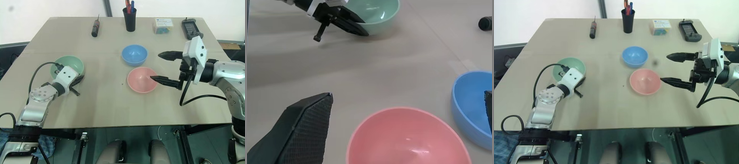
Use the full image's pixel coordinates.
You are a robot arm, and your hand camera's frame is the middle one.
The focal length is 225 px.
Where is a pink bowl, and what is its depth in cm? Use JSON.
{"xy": [410, 155], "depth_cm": 29.1}
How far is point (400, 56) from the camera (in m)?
0.44
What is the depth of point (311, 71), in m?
0.37
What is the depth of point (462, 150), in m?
0.25
